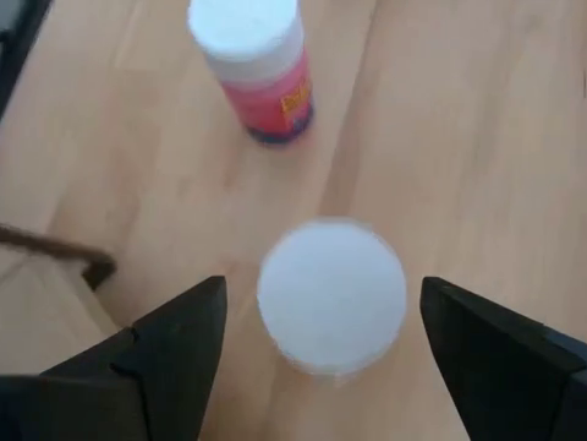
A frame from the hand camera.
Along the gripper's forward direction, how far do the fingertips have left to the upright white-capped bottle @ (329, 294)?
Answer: 0.3 in
